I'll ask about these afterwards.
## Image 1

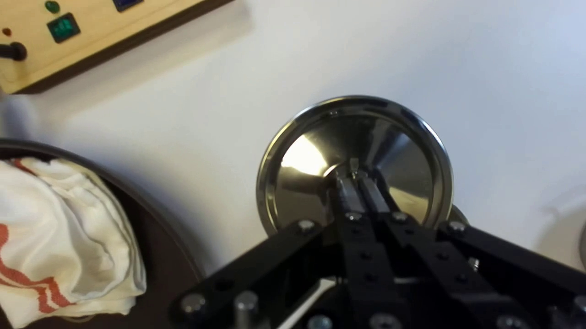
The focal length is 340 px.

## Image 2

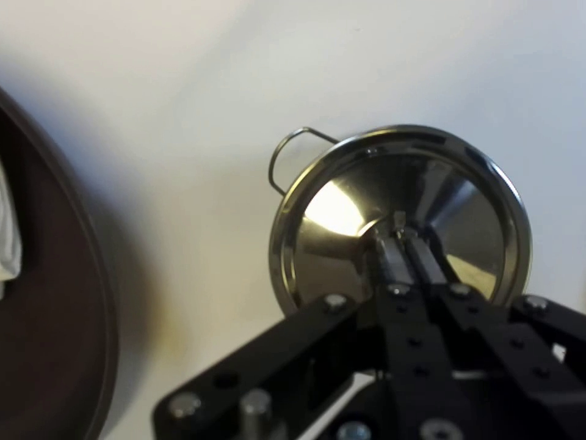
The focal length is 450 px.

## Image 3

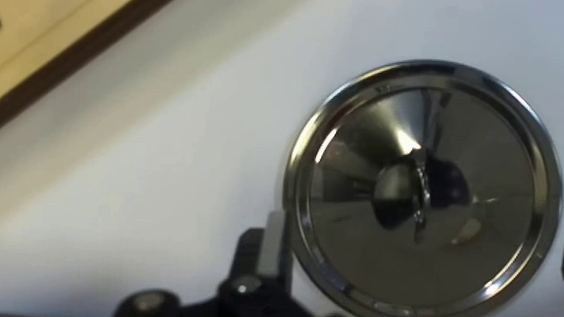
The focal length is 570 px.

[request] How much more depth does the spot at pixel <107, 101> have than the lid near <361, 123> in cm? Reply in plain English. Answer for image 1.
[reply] The difference in camera distance, the spot at pixel <107, 101> minus the lid near <361, 123>, is 9.9 cm.
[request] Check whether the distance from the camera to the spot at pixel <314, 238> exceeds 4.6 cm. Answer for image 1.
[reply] yes
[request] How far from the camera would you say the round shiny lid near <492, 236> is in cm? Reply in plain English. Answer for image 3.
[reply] Seen from the camera, the round shiny lid near <492, 236> lies at a depth of 19.1 cm.
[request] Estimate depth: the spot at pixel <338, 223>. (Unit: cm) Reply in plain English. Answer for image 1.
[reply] The distance between the lens and the spot at pixel <338, 223> is 12.7 cm.
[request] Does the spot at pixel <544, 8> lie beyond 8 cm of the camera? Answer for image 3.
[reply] yes
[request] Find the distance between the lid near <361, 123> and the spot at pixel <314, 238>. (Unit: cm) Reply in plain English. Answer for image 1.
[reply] Measured in 3D, the distance from the lid near <361, 123> to the spot at pixel <314, 238> is 9.4 cm.
